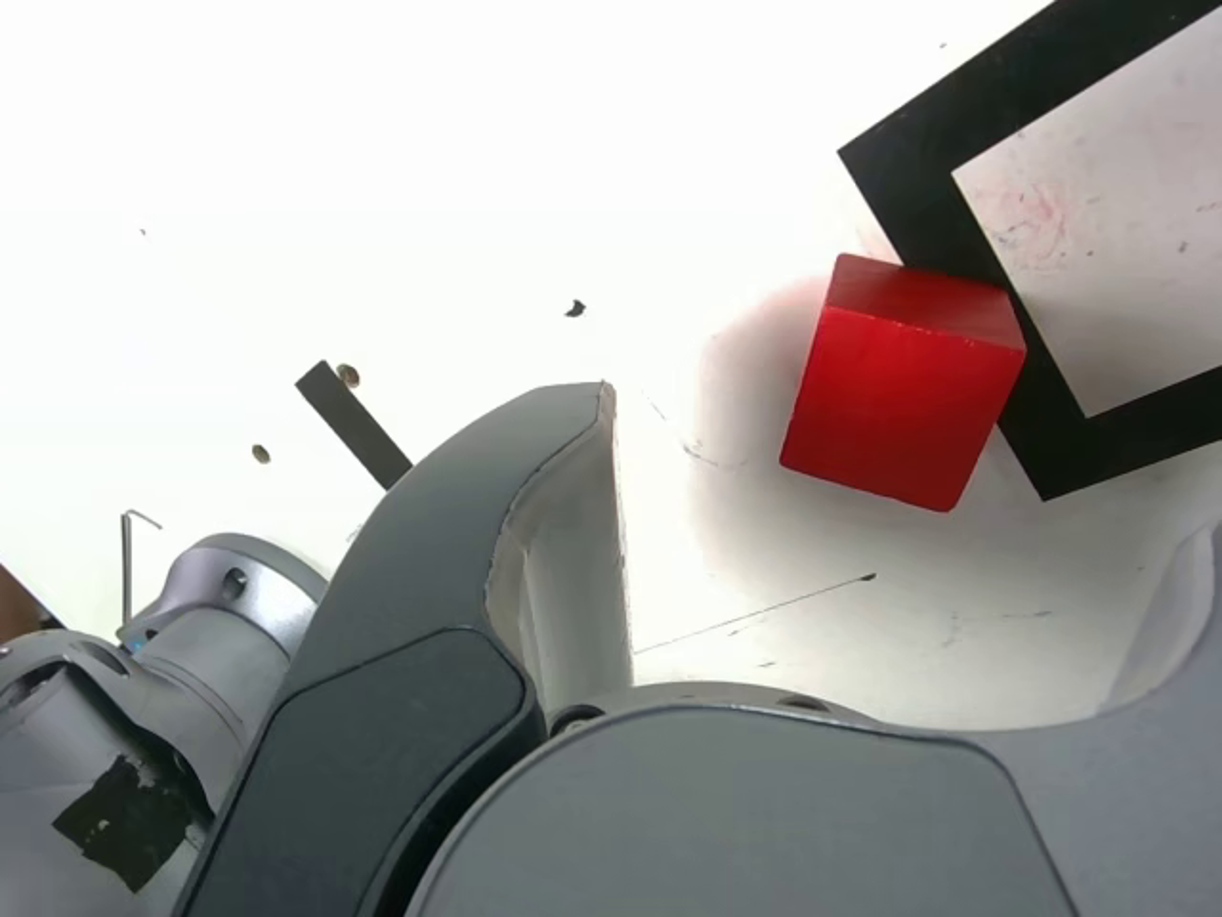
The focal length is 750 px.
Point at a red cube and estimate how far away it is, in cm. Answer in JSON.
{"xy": [919, 352], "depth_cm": 14.8}
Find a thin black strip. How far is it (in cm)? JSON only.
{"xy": [325, 390], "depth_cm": 26.3}
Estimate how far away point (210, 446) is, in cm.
29.8
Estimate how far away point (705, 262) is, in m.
0.195
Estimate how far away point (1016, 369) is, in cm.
14.3
